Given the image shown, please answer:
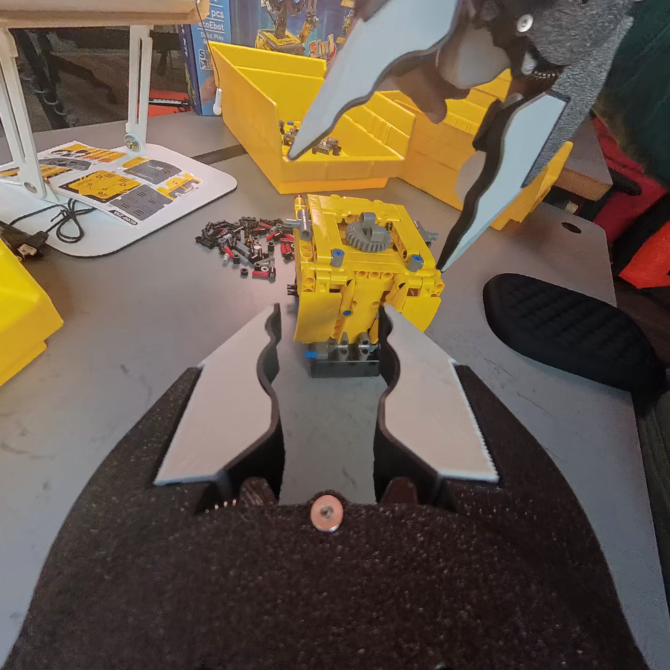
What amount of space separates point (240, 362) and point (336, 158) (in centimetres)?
37.2

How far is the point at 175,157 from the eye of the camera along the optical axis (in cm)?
39.3

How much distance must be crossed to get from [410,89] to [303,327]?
0.172 metres

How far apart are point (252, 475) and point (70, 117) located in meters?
2.868

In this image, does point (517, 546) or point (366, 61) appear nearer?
point (517, 546)

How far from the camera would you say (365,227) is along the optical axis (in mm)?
178

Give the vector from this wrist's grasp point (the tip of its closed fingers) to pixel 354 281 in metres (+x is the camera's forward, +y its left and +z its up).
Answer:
(0.008, -0.011, 0.016)

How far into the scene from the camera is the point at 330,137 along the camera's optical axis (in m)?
0.553

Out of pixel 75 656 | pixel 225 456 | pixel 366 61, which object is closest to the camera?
pixel 75 656

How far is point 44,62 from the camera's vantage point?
1.915 meters

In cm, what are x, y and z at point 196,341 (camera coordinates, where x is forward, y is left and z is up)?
(22.4, 11.1, -0.5)

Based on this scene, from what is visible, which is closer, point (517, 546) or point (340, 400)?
point (517, 546)

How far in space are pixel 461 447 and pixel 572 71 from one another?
0.190m

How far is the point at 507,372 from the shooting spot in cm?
26.7

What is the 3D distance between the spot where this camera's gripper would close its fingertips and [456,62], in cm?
15.3

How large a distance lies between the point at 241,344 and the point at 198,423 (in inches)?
1.40

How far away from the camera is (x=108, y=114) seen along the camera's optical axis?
6.487ft

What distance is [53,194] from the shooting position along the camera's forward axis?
0.274 m

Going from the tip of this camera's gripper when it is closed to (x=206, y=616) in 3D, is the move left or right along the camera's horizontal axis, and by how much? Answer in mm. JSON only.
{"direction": "left", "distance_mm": 18}

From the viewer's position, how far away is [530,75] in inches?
5.65

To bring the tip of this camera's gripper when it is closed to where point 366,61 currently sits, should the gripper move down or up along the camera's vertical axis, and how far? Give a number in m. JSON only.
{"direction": "up", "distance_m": 0.115}

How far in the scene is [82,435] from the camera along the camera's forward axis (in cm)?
16.9

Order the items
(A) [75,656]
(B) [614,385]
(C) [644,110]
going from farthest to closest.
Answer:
(B) [614,385] → (C) [644,110] → (A) [75,656]

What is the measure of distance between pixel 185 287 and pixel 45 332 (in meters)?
0.102

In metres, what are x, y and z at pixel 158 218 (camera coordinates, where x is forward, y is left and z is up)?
(0.302, 0.190, 0.125)

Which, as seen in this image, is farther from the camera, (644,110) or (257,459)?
(644,110)

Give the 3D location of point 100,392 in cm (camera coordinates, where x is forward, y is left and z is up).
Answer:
(18.7, 15.6, -3.8)
